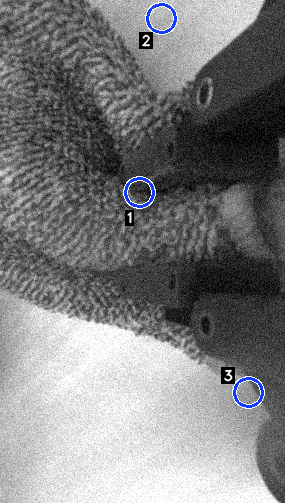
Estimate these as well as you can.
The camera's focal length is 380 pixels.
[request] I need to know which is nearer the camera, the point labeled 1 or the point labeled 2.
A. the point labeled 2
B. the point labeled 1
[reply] B
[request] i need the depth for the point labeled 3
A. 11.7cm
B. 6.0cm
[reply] A
